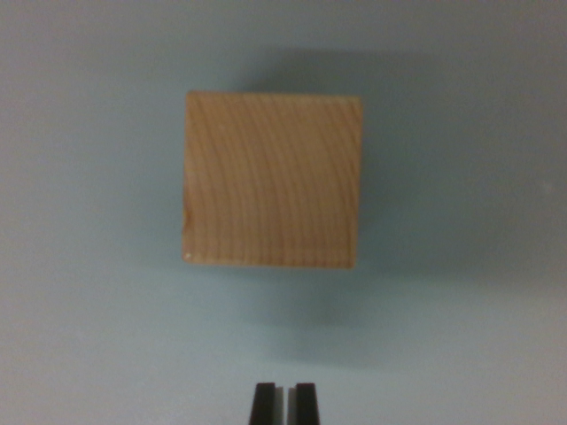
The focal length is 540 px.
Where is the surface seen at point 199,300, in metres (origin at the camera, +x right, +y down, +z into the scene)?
(-0.029, 0.027, 0.181)

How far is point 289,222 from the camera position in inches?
5.36

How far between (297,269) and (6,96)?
0.110 meters

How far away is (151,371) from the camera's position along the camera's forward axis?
0.183 m

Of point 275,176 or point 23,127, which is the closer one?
point 275,176

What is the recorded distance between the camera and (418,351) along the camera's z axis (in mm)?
181

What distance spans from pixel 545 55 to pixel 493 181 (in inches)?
1.68

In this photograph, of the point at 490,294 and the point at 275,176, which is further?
the point at 490,294

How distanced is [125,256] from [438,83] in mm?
117

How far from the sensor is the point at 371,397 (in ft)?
0.598

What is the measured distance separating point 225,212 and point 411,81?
0.263 ft

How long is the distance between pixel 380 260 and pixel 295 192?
0.184ft

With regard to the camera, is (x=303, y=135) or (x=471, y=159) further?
(x=471, y=159)

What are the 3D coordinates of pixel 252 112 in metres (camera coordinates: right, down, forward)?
(-0.009, -0.026, 0.135)

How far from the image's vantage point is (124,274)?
0.592 ft

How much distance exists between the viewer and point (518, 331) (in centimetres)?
18.0

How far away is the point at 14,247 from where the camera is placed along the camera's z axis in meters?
0.180

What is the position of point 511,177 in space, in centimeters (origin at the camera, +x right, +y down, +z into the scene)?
(7.3, -1.3, 17.7)

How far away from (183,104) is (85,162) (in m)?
0.037

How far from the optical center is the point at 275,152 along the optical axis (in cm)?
13.5

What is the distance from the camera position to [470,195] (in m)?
0.177
